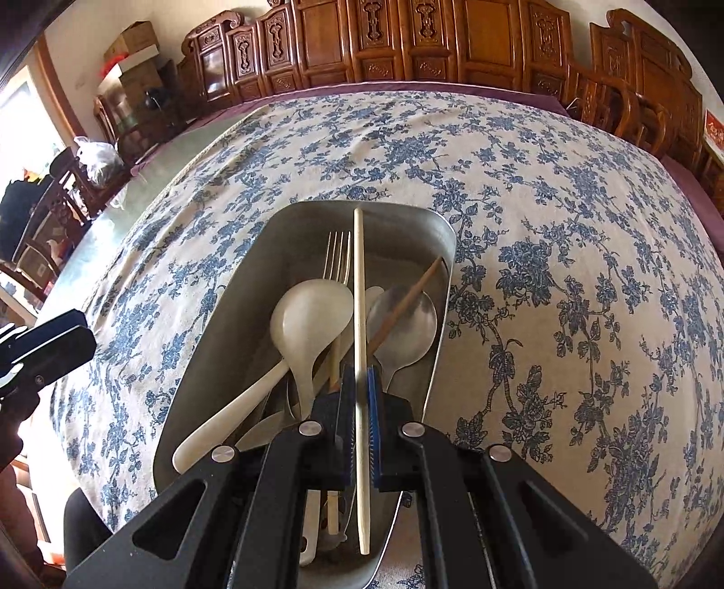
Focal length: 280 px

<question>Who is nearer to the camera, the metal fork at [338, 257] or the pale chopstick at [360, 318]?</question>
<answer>the pale chopstick</answer>
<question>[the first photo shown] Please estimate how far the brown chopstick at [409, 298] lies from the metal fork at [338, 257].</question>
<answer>~2.3 inches</answer>
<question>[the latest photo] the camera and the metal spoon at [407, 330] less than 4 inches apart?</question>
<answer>no</answer>
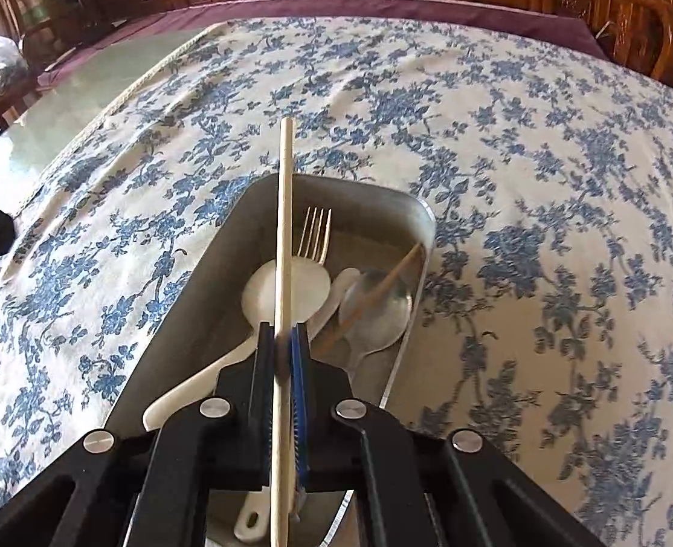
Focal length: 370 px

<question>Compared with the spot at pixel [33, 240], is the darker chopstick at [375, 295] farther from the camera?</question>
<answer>no</answer>
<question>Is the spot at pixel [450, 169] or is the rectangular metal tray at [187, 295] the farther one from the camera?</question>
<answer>the spot at pixel [450, 169]</answer>
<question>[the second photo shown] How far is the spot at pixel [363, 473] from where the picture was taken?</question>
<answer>~2.7 inches</answer>
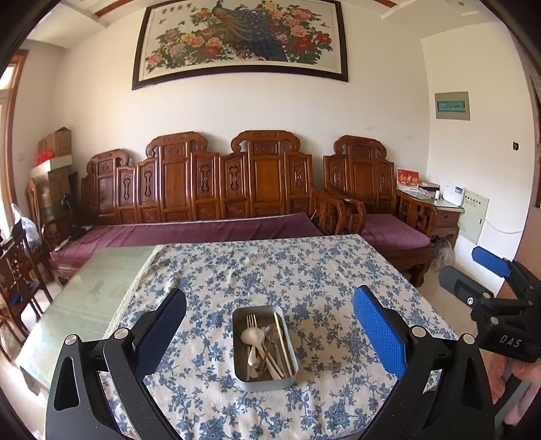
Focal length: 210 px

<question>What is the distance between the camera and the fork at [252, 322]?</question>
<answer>~18.8 inches</answer>
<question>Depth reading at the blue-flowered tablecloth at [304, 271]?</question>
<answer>~28.3 inches</answer>
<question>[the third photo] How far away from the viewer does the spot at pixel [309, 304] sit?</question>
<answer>~22.3 inches</answer>
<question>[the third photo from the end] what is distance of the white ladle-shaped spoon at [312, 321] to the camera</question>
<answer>~5.8 inches</answer>
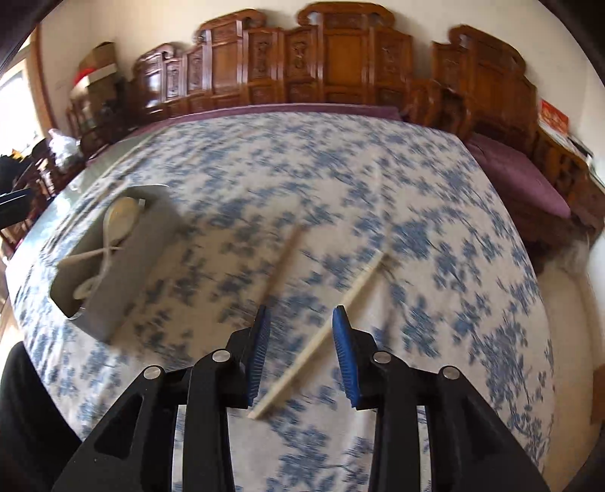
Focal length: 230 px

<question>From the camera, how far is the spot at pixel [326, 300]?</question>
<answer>~8.0 inches</answer>
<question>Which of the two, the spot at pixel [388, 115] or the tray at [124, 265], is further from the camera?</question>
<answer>the spot at pixel [388, 115]</answer>
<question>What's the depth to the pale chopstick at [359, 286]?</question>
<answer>~8.3 inches</answer>
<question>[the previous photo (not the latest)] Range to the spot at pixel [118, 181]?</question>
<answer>~54.2 inches</answer>
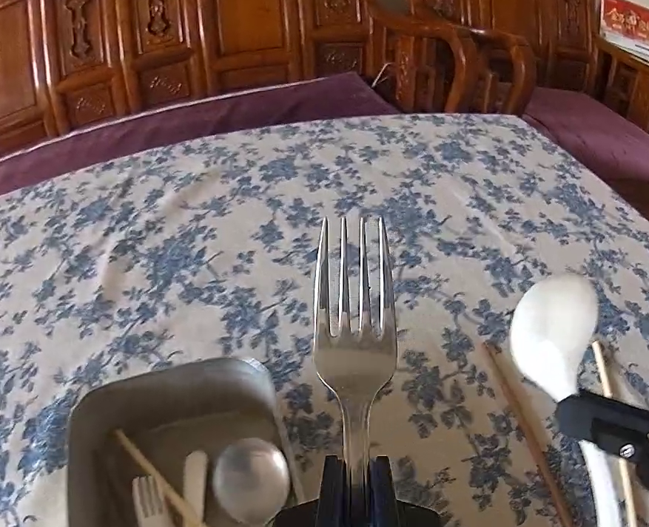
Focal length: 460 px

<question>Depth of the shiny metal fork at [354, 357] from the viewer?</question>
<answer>~5.8 inches</answer>
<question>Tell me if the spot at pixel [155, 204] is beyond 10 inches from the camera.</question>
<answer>yes</answer>
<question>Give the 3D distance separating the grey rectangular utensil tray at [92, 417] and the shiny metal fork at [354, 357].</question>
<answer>~7.1 inches</answer>
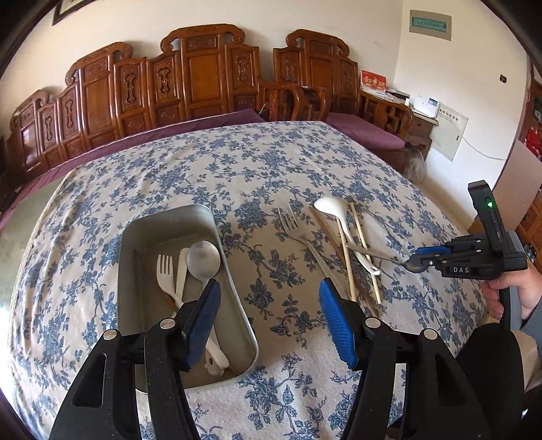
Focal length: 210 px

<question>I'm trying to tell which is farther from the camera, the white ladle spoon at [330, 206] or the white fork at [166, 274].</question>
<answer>the white ladle spoon</answer>
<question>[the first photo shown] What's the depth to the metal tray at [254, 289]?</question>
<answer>~6.7 inches</answer>
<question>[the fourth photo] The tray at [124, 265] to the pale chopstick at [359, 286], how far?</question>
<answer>~9.5 inches</answer>
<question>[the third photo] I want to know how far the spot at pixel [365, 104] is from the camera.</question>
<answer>~56.0 inches</answer>
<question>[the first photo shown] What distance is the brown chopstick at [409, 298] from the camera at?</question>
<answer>~6.3 inches</answer>
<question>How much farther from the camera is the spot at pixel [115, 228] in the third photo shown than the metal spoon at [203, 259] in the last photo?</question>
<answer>43.1 inches</answer>
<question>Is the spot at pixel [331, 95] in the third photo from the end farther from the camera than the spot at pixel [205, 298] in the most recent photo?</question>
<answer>yes</answer>
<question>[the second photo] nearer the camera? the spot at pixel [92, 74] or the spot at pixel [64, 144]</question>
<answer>the spot at pixel [64, 144]</answer>
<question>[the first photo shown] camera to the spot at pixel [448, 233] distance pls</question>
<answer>~5.9 inches</answer>
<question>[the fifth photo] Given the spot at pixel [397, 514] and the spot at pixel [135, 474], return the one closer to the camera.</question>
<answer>the spot at pixel [397, 514]</answer>
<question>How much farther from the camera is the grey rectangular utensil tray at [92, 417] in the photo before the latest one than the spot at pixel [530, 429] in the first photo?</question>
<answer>4.0 inches</answer>
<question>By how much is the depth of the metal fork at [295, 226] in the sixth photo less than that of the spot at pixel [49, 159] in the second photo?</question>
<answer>3.5 inches</answer>
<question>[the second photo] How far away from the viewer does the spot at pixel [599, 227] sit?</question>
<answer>~10.0 inches</answer>
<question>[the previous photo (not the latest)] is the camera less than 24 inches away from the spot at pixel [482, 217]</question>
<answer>yes</answer>
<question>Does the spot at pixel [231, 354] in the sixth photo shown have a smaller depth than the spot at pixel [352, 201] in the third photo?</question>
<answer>yes</answer>
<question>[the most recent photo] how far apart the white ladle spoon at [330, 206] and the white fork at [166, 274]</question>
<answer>~10.0 inches</answer>
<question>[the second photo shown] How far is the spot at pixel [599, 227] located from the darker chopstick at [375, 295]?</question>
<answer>~8.2 inches</answer>
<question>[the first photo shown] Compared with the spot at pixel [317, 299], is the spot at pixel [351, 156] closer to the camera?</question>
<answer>no</answer>
